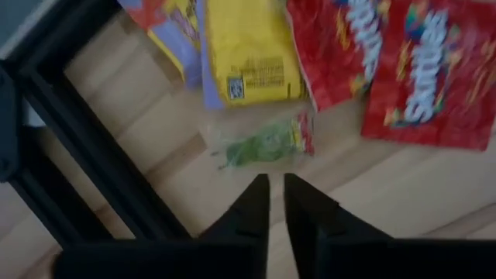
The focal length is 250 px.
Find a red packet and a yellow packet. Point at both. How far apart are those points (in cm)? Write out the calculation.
Red packet: pixel (432, 101), depth ≈ 13.7 cm
Yellow packet: pixel (250, 73), depth ≈ 14.6 cm
Gap in the image plane ≈ 10.2 cm
Depth gap = 14.6 − 13.7 = 0.9 cm
Straight-line distance = √(gap in the image plane² + depth gap²) = √(10.2² + 0.9²) = 10.2 cm
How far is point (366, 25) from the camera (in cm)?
13.1
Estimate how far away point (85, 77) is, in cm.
17.6
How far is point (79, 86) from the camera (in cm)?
17.8
